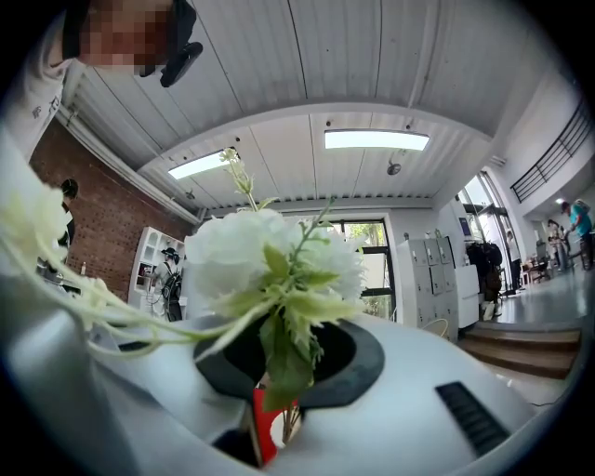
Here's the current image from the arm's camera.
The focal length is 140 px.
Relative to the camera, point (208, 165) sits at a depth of 156.9cm.
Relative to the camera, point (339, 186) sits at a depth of 247.0cm.
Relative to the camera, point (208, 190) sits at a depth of 260.4cm.
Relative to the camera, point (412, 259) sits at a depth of 180.4cm.
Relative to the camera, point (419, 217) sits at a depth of 244.9cm.
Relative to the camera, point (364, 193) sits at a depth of 261.4cm.
